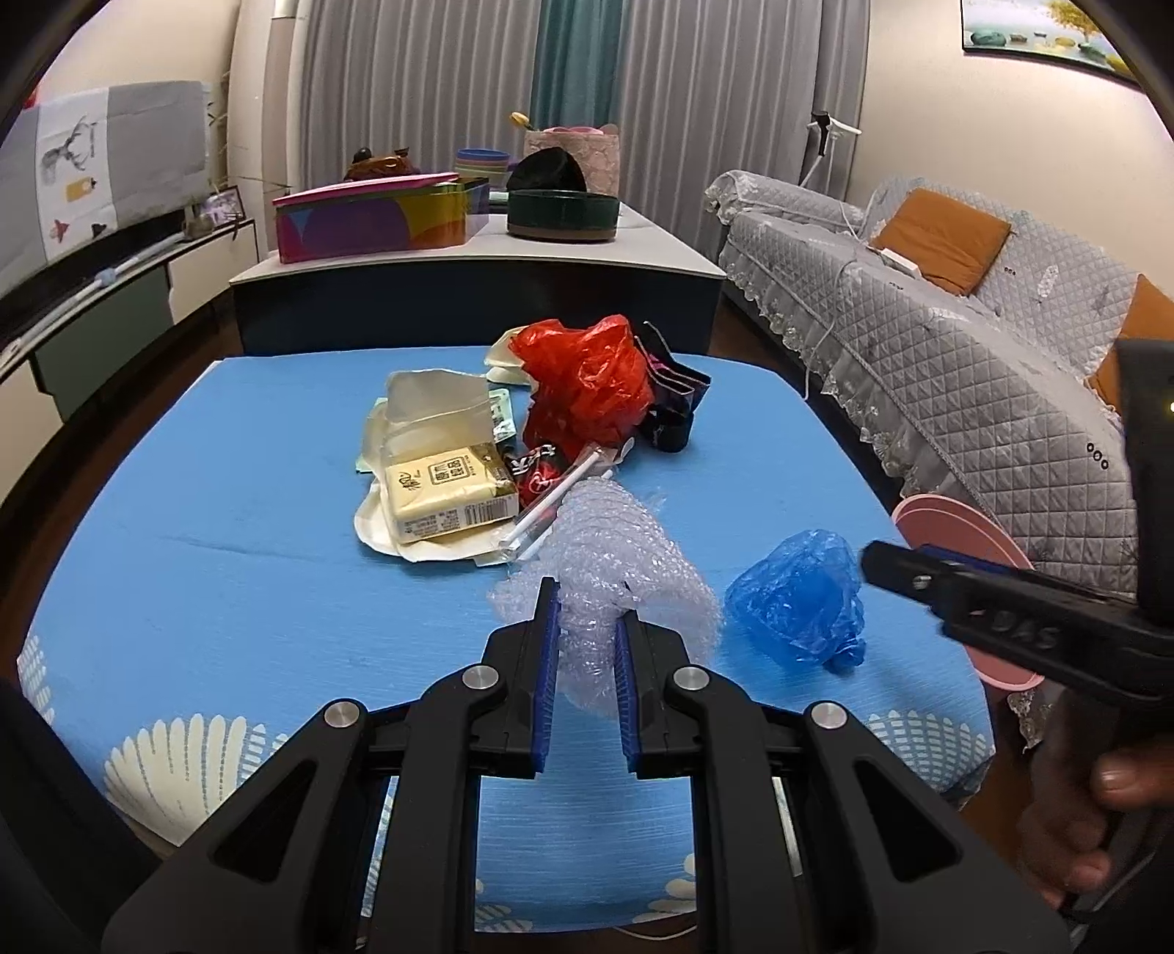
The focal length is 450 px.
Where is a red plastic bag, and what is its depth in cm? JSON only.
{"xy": [593, 392], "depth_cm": 27.8}
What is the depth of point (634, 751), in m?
0.063
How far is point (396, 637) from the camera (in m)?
0.206
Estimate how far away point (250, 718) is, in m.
0.151
